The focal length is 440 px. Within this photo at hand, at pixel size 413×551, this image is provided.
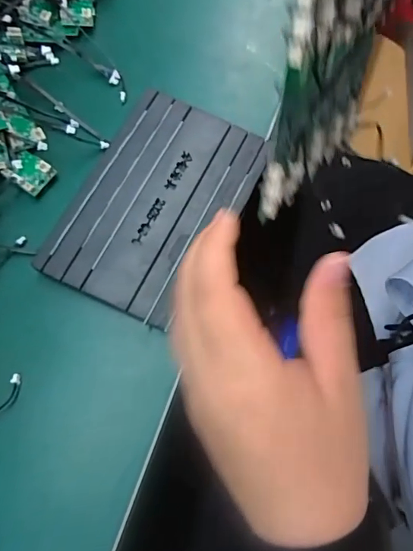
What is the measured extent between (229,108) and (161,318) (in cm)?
16.1

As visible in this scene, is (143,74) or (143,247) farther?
(143,74)

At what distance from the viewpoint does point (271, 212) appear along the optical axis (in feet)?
0.703

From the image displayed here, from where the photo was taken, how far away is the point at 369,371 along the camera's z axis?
327 millimetres

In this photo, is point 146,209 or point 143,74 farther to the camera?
point 143,74

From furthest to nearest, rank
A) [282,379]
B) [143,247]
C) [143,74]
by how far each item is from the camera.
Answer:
[143,74] > [143,247] > [282,379]

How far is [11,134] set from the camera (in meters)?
0.308

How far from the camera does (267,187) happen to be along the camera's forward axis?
0.208m

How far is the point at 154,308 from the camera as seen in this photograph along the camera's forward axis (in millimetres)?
274

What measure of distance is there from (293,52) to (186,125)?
0.155m

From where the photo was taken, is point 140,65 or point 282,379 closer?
point 282,379

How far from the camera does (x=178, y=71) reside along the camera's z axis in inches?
13.33

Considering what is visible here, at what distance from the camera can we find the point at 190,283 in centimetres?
18.6

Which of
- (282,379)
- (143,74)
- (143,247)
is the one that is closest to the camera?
(282,379)

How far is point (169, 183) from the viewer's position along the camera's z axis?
300 millimetres

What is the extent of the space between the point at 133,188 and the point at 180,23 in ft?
0.508

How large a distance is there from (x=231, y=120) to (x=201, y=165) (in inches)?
1.70

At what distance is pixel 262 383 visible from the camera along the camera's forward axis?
17.7cm

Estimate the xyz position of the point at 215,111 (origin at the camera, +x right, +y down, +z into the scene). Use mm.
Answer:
(9, -118, 319)

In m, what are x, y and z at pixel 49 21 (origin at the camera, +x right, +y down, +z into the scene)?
(-0.112, -0.188, 0.344)

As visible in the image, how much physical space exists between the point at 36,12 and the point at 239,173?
19.8cm

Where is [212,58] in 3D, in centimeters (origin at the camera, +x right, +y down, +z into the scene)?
(0.8, -16.9, 34.7)

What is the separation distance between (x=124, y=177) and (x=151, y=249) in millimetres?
55
